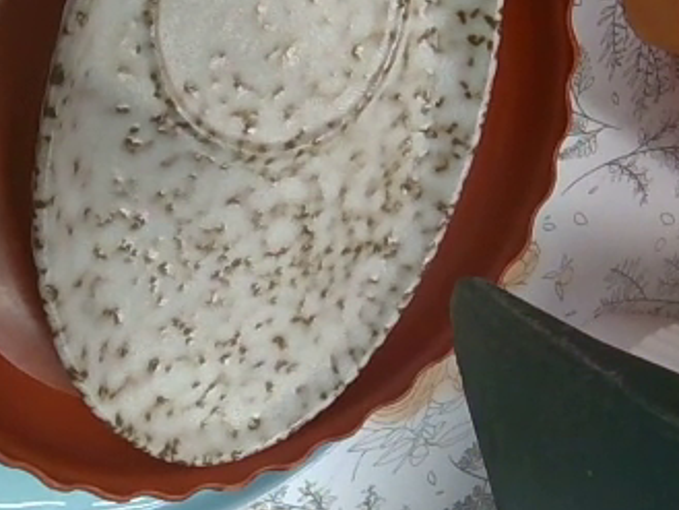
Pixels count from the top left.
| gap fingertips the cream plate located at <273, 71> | 0.056 m |
